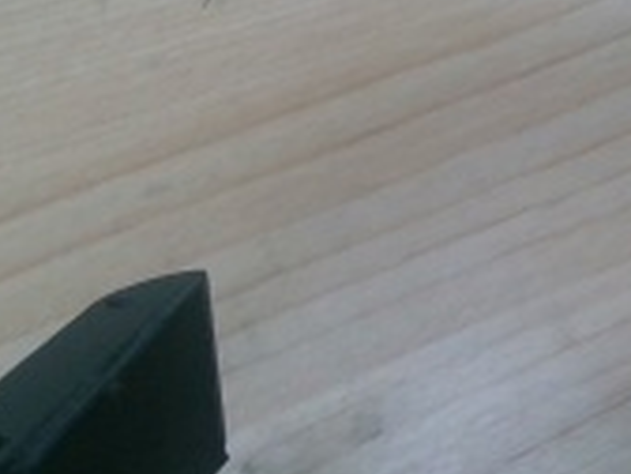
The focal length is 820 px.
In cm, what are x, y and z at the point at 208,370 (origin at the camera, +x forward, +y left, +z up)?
(9.7, 1.2, -1.5)

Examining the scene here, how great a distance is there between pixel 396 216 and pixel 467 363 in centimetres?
3.0

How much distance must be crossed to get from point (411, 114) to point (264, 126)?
0.089 feet

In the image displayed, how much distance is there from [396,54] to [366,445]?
76 mm

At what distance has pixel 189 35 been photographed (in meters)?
0.169

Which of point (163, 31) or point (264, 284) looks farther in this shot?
point (163, 31)

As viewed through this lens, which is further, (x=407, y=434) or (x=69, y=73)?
(x=69, y=73)

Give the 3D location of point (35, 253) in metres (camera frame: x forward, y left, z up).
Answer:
(0.151, 0.046, -0.003)

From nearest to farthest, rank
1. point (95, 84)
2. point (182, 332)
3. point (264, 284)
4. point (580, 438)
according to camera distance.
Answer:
point (182, 332)
point (580, 438)
point (264, 284)
point (95, 84)

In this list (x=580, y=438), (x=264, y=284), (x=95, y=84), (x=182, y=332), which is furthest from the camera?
(x=95, y=84)

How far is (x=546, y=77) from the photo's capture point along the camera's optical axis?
0.152m

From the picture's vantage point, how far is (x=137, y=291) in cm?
9.7

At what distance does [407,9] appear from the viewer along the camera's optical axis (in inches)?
6.50

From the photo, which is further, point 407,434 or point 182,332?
point 407,434

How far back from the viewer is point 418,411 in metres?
0.126

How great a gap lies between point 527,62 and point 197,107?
0.207 feet

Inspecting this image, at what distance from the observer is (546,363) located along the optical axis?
126 millimetres

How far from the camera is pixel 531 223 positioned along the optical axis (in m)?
0.138

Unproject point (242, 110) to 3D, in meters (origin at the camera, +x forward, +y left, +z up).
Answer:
(0.159, 0.013, 0.023)

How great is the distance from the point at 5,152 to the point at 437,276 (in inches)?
3.25

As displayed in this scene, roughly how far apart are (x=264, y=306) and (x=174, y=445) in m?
0.052

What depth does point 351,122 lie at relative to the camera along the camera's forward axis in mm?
154

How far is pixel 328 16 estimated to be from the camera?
6.57 inches
